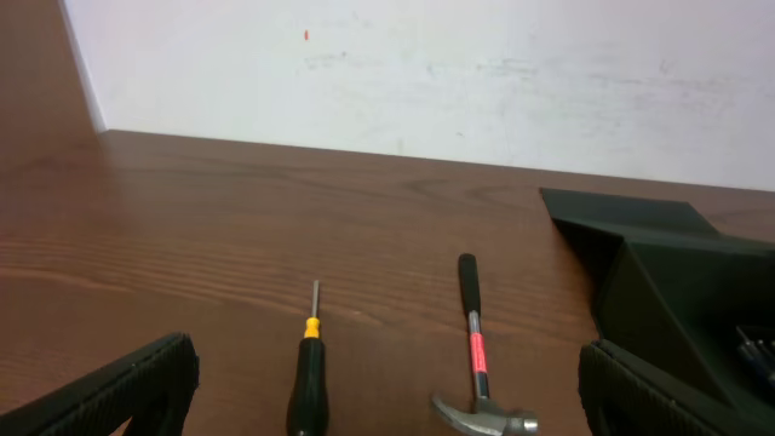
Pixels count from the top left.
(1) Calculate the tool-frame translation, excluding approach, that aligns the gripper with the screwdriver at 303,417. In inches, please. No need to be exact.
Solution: 2 in to the left, 5 in down.
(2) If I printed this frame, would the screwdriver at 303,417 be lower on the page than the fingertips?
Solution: Yes.
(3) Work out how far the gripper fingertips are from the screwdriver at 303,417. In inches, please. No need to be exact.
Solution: 7 in.
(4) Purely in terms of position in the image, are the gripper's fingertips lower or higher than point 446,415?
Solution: Higher.
